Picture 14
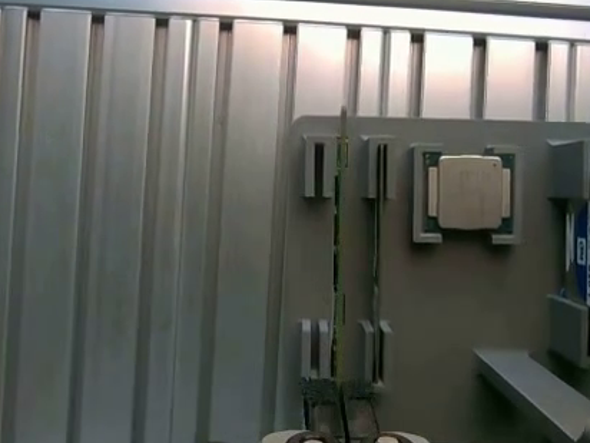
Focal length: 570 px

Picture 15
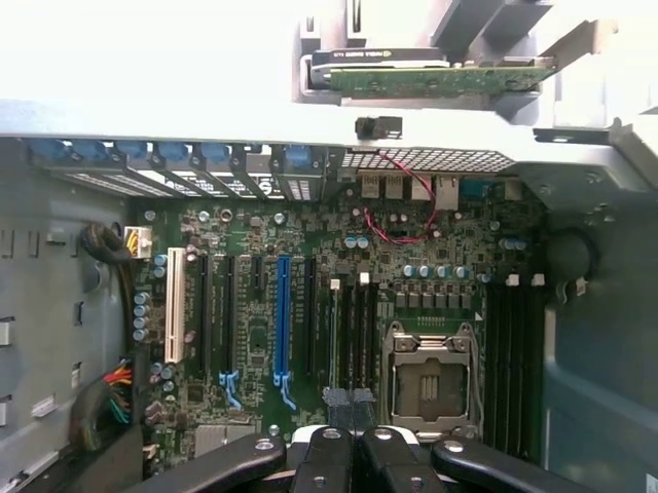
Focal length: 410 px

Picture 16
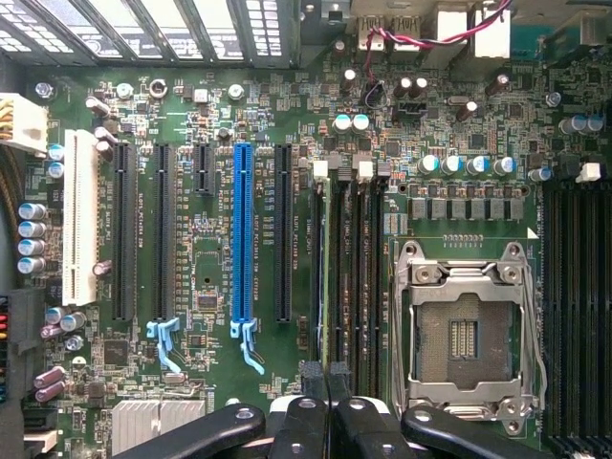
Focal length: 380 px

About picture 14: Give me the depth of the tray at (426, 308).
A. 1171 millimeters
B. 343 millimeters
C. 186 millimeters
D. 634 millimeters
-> B
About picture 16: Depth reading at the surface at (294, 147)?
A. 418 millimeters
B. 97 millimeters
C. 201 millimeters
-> C
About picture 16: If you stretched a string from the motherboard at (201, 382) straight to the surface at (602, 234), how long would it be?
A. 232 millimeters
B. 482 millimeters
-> A
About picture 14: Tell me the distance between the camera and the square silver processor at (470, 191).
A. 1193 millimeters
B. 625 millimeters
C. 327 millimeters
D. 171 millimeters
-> C
